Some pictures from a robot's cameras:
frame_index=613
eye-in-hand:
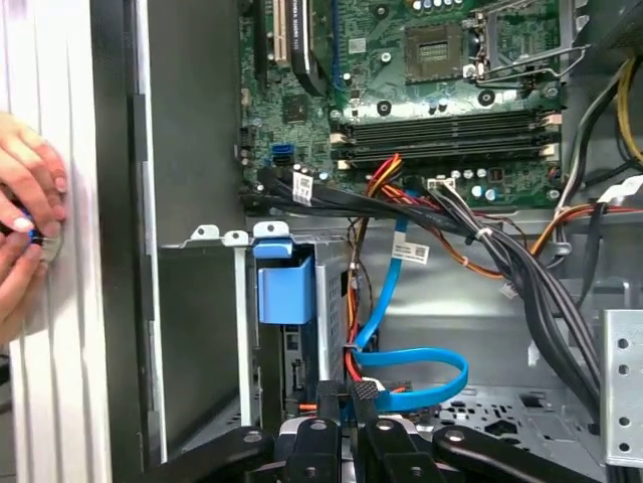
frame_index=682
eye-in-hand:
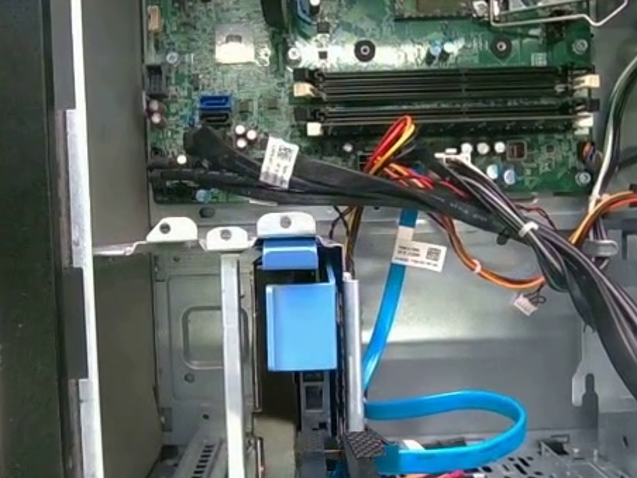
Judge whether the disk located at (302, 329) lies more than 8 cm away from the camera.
yes
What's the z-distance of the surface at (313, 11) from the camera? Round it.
about 30 cm
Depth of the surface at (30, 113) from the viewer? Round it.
about 15 cm
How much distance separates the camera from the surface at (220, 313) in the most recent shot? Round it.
about 32 cm
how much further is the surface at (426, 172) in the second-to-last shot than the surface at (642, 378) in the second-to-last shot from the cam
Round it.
about 15 cm
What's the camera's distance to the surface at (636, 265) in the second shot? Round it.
about 26 cm
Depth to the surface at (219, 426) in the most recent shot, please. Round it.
about 32 cm
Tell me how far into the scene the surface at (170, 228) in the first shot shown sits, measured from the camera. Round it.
about 21 cm
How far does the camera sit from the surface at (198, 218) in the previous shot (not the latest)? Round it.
about 25 cm
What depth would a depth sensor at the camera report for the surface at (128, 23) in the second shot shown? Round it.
about 27 cm
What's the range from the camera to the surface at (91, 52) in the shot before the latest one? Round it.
about 19 cm
